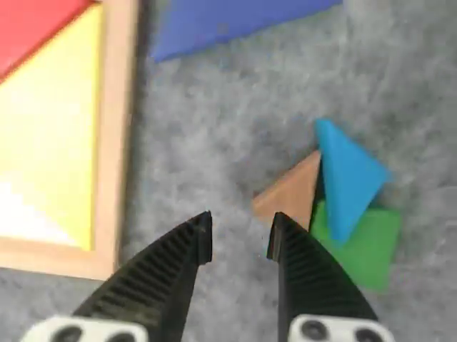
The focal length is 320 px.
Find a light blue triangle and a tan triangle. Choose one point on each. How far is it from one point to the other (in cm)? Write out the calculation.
Light blue triangle: pixel (354, 176), depth ≈ 12.2 cm
Tan triangle: pixel (289, 196), depth ≈ 12.7 cm
Difference in the image plane ≈ 2.5 cm
Depth difference = 12.7 - 12.2 = 0.5 cm
Distance = √(difference in the image plane² + depth difference²) = √(2.5² + 0.5²) = 2.5 cm
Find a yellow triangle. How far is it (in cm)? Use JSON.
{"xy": [50, 96], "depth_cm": 11.1}
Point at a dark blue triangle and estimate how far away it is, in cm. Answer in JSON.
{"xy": [194, 25], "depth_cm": 10.2}
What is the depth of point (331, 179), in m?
0.12
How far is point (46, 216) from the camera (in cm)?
13.2
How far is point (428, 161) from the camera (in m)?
0.13
